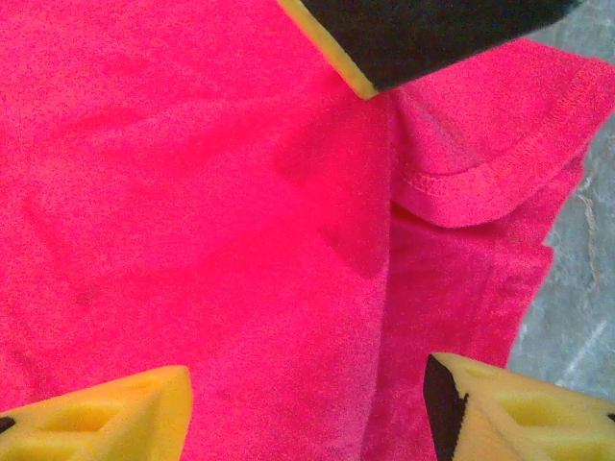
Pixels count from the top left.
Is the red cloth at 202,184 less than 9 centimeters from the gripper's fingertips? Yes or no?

no

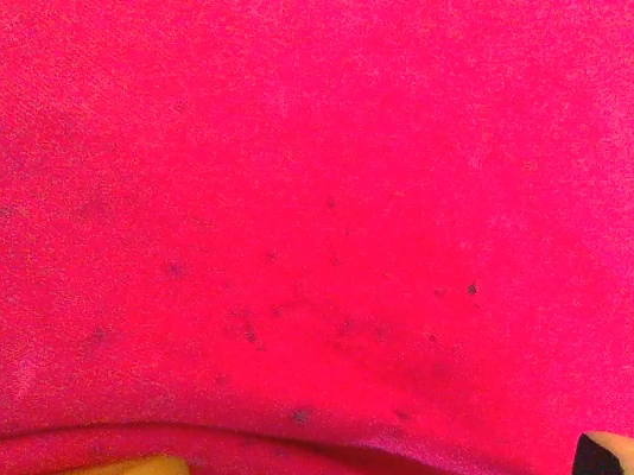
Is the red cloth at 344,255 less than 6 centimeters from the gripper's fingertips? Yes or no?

yes

